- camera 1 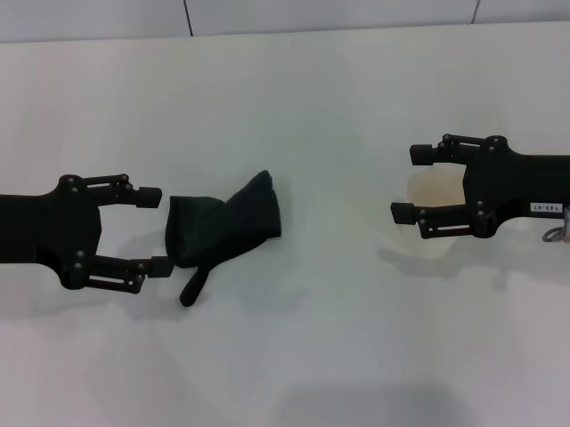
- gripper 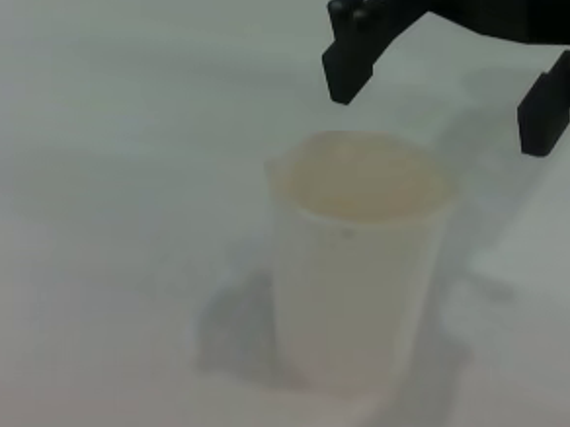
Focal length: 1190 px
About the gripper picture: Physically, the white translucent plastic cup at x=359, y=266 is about 4 in in length.
